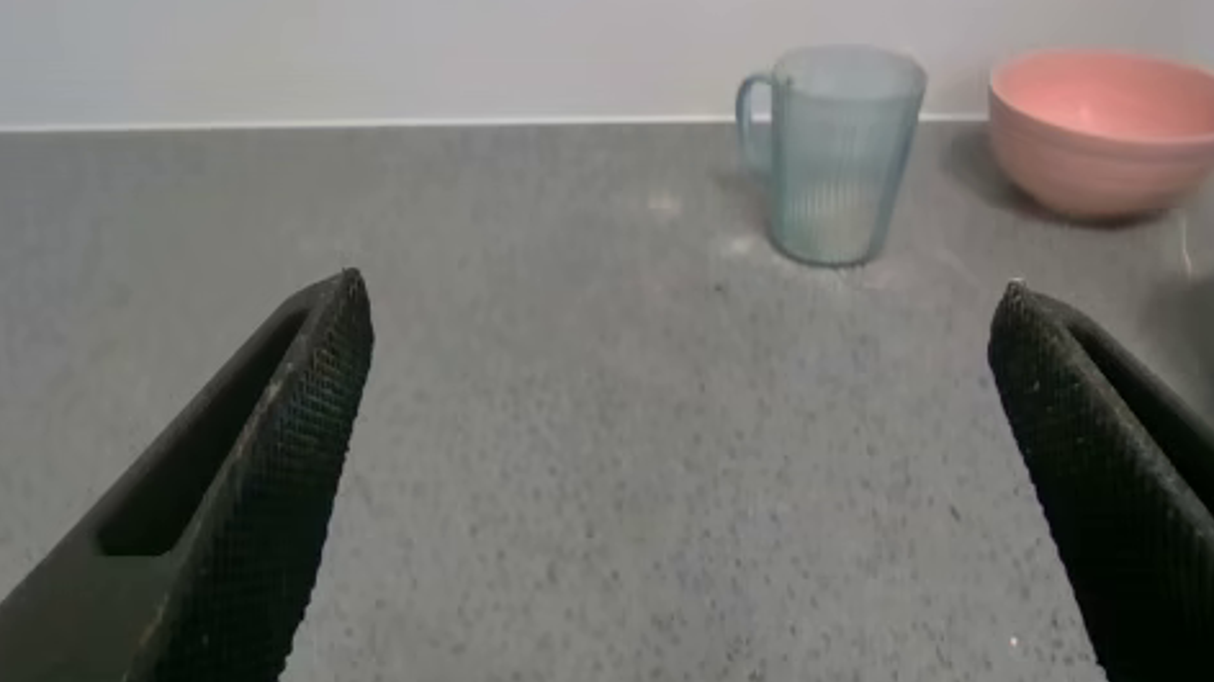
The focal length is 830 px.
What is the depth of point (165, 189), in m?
0.624
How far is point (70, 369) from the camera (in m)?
0.457
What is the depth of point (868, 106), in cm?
42.9
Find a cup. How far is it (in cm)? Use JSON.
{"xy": [870, 111], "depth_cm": 43.1}
